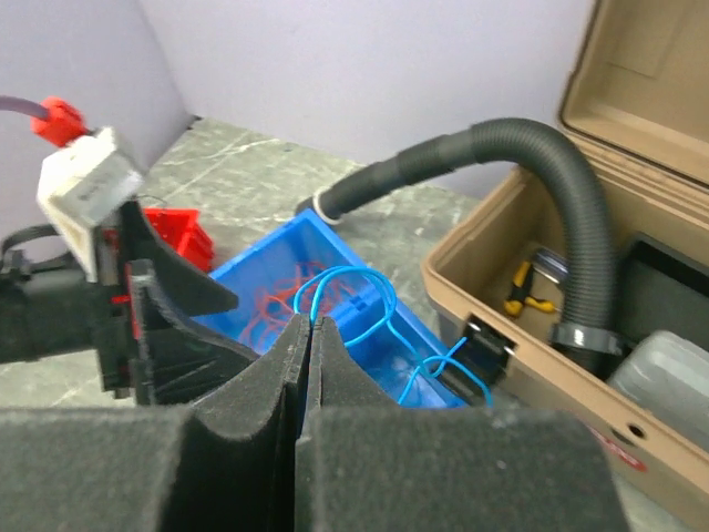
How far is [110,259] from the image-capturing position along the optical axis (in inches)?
10.12

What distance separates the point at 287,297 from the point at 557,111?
39.8cm

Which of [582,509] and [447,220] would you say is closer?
[582,509]

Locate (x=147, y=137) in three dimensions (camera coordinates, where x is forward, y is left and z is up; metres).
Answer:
(0.888, 0.393, 0.242)

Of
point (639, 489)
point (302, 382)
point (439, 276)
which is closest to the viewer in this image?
point (302, 382)

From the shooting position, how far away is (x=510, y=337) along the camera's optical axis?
42.4 cm

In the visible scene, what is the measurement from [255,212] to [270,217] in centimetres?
3.1

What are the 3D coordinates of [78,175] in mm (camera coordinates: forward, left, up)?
(223, 133, 43)

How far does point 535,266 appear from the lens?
2.100ft

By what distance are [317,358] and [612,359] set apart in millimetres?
456

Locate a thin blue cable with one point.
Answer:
(391, 299)

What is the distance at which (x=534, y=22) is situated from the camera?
0.502 m

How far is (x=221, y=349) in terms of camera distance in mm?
292

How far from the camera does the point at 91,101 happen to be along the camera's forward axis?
764 millimetres

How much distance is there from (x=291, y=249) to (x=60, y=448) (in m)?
0.601

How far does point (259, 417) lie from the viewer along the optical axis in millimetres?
70

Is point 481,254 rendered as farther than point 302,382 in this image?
Yes

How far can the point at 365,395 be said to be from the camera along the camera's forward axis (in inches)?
3.29
